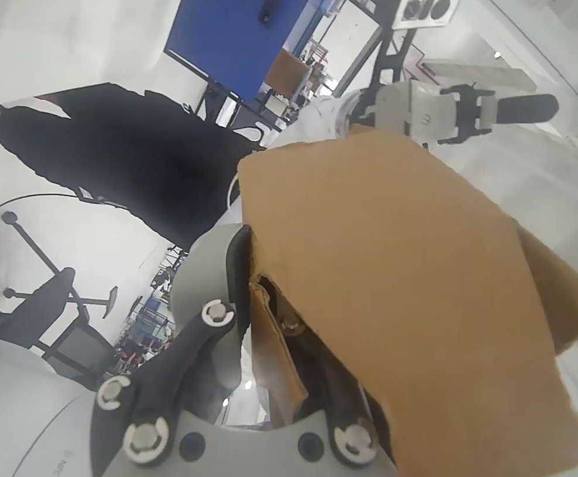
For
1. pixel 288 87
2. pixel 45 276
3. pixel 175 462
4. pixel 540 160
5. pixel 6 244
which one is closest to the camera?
pixel 175 462

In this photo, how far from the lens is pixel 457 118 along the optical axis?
25.2 cm

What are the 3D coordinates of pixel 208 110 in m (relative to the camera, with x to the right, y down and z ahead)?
(-0.896, -1.437, 3.101)

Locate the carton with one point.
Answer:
(396, 293)

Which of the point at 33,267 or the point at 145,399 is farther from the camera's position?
the point at 33,267

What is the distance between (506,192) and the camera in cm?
554.1

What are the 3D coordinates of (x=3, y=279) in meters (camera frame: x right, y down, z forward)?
(-1.623, 0.231, 1.356)

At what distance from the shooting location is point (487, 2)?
4436 mm

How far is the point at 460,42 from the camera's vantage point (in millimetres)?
6011

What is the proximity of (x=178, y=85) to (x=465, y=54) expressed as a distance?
21.467ft

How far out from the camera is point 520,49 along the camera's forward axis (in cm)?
461.9

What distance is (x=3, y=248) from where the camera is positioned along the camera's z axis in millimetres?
1246

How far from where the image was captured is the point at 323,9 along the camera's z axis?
93.2 cm

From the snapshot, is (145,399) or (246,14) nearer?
(145,399)

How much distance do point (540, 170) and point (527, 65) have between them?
72.12 inches

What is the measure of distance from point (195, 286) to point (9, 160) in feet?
5.093

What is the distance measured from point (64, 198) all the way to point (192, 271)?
2.021 m

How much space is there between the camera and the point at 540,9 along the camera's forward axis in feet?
14.142
